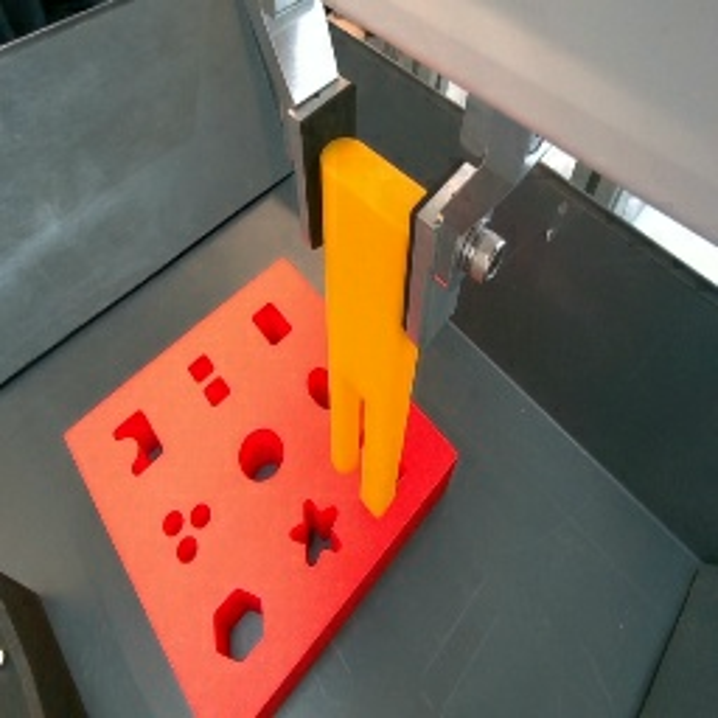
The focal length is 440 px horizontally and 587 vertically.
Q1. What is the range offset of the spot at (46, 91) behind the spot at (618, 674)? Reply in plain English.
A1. I'd say 111 millimetres.

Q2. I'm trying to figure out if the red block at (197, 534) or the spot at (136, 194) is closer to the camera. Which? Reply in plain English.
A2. Looks like the red block at (197, 534).

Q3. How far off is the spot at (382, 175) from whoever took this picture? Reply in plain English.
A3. Roughly 127 millimetres from the viewpoint.

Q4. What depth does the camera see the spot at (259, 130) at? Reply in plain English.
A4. Around 558 millimetres.

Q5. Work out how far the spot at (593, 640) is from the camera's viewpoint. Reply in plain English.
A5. It's about 338 millimetres away.

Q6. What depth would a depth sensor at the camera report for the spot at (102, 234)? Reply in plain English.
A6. Somewhere near 472 millimetres.

